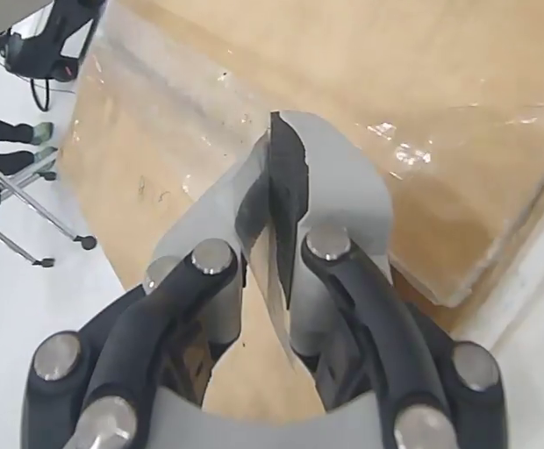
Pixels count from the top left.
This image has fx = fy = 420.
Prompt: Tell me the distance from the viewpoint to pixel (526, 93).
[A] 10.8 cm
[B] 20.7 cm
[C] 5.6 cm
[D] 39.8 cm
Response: A

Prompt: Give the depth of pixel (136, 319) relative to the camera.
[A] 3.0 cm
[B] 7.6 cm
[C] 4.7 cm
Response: B

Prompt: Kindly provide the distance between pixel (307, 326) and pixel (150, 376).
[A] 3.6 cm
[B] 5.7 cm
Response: A

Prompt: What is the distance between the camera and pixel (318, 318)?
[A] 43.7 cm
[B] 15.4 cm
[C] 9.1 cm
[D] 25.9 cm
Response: C

